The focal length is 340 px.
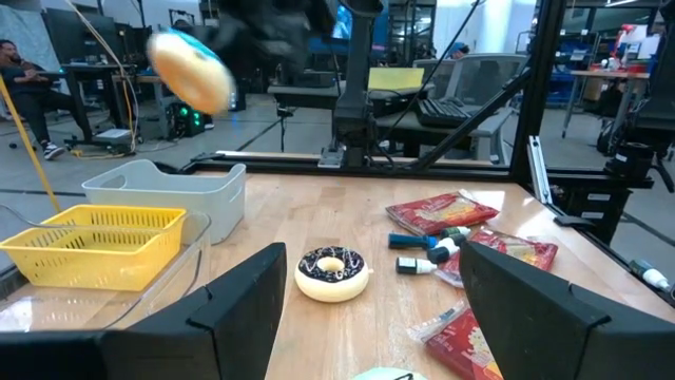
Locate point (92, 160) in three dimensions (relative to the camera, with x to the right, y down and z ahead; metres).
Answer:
(-2.534, -0.334, 3.455)

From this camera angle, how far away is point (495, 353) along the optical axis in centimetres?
8.7

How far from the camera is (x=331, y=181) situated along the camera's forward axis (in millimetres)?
737

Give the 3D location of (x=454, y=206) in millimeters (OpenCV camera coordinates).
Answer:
(190, 21, 571)

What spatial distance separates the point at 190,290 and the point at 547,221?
555 mm

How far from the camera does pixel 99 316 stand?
0.343 m

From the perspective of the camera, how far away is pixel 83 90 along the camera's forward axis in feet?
12.559

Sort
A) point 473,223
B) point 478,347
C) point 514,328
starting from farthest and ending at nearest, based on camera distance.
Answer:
1. point 473,223
2. point 478,347
3. point 514,328

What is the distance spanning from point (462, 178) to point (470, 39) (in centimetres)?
389.6

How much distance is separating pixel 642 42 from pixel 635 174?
4537mm

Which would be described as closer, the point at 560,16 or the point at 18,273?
the point at 18,273

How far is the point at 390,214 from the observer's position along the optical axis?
56.9 cm

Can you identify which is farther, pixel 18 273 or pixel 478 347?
pixel 18 273

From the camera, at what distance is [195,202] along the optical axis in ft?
1.497

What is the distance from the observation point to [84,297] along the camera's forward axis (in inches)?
14.42

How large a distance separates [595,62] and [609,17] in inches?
21.20

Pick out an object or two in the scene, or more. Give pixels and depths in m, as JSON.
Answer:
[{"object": "table", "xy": [316, 327], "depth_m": 0.338}]

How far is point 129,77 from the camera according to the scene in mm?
3692
